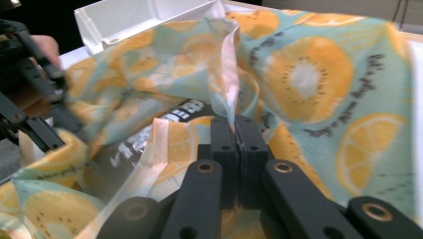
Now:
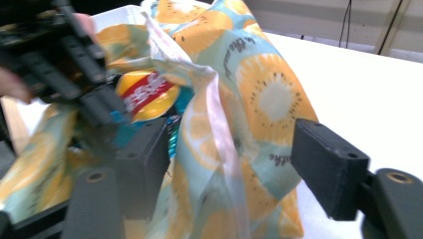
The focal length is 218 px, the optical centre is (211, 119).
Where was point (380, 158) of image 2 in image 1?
out of view
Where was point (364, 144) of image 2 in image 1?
out of view
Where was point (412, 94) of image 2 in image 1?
out of view
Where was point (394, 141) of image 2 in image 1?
out of view
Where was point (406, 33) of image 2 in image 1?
out of view
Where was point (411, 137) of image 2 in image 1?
out of view
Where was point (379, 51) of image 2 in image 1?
out of view
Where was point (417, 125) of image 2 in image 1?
out of view
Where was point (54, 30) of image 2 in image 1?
moved
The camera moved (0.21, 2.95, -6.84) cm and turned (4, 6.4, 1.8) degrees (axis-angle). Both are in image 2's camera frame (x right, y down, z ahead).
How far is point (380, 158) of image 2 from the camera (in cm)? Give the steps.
In image 1: out of view, so can't triangulate
Depth by eye ≈ 24.1 cm
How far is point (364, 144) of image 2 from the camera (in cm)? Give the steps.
In image 1: out of view, so can't triangulate
Depth by eye ≈ 25.7 cm
